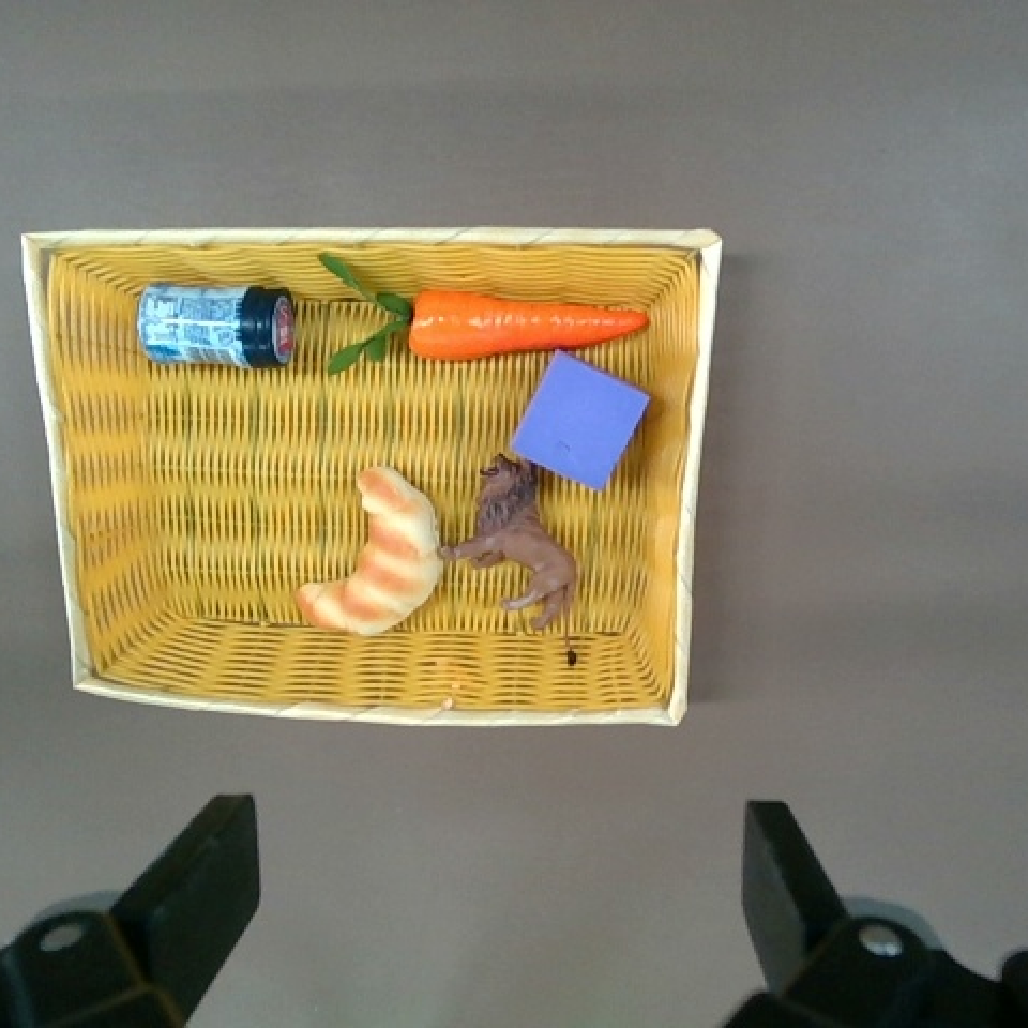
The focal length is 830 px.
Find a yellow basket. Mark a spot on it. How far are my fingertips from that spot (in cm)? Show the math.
Where the fingertips would meet: pixel (509, 819), depth ~ 16.4 cm
Yellow basket: pixel (67, 493), depth ~ 49.5 cm
Ahead = object depth - fingertip depth = 49.5 - 16.4 = 33.1 cm
Right of the fingertips ~ -28.8 cm
Down from the fingertips ~ -7.4 cm
Total distance = sqrt(ahead**2 + right**2 + down**2) = sqrt(33.1**2 + (-28.8)**2 + (-7.4)**2) = 44.5 cm
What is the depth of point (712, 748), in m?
0.574
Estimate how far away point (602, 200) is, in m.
0.503
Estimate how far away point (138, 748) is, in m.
0.591
